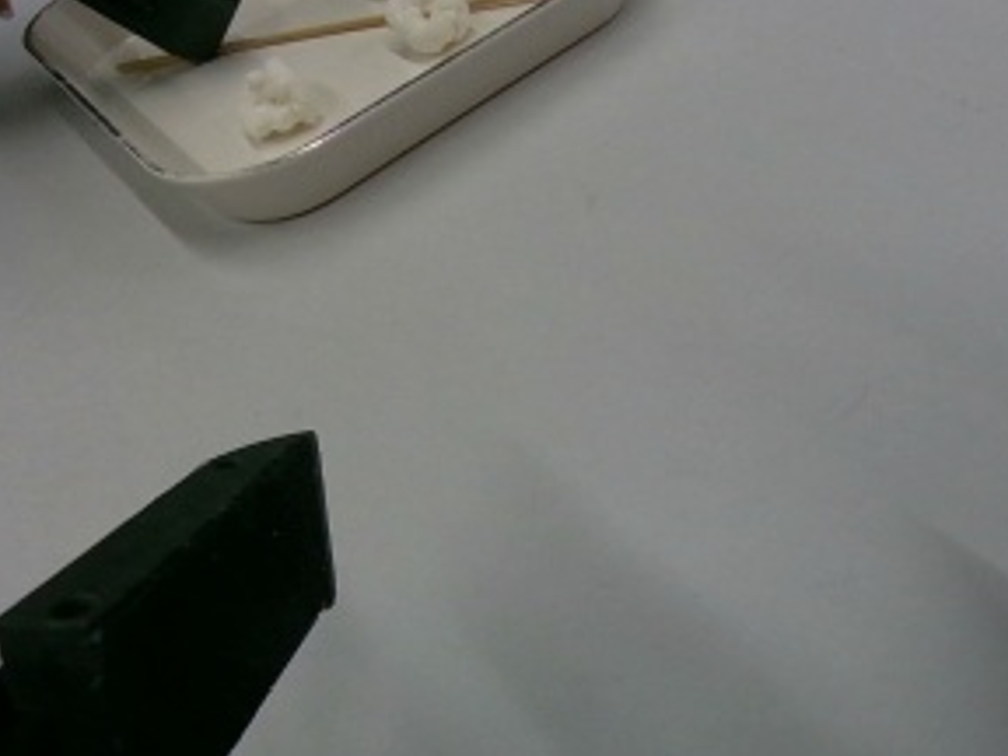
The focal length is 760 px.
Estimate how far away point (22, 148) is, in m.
0.224
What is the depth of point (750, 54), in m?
0.198
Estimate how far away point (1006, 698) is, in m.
0.099
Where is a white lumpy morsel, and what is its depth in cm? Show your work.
Location: (281, 110)
Edge pixels: (264, 69), (285, 132)
Size in pixels = √((285 − 264)² + (132 − 69)²) = 66 px
True size ≈ 1.8 cm
Distance = focal length × true size / size in pixels = 760 × 1.8 / 66 = 20.7 cm
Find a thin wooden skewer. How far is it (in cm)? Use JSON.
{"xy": [162, 61], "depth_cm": 23.8}
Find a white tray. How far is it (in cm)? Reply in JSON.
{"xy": [393, 96], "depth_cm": 17.5}
